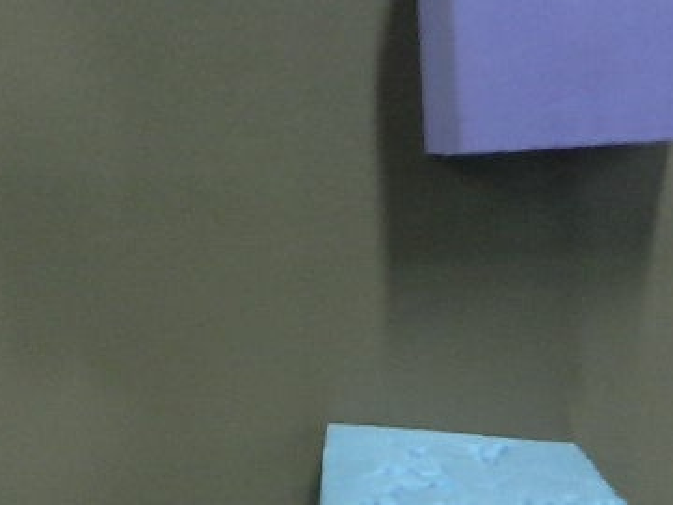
The depth of the spot at 88,234 is 22.6 centimetres.
A straight line from the spot at 225,387 to the spot at 32,47 would be 10.2 centimetres long.
The spot at 225,387 appears at a camera distance of 23.1 centimetres.
The distance separating the spot at 88,234 and the spot at 430,452 is roughly 10.4 centimetres.
Seen from the camera, the spot at 183,260 lies at a depth of 22.7 centimetres.
The scene depth at the spot at 32,47 is 22.0 centimetres.
Relative to the camera, the spot at 268,331 sits at a depth of 22.9 centimetres.
